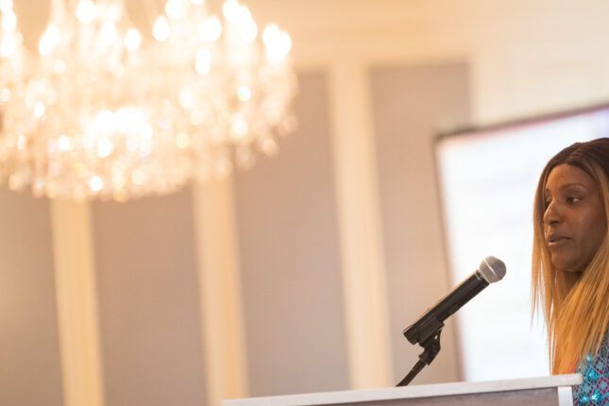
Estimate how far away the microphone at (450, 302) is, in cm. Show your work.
Edge pixels: (410, 343), (502, 260)
Real span parallel to the image plane ≈ 22.5 cm
Apparent span = √((502 − 410)² + (343 − 260)²) = 124 px
Focal length ≈ 2310 px
Depth = focal length × real span / apparent span = 2310 × 22.5 / 124 = 419.2 cm
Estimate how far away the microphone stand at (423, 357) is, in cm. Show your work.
Edge pixels: (443, 326), (402, 387)
Real span parallel to the image plane ≈ 13.3 cm
Apparent span = √((443 − 402)² + (387 − 326)²) = 73 px
Depth = focal length × real span / apparent span = 2310 × 13.3 / 73 = 420.9 cm
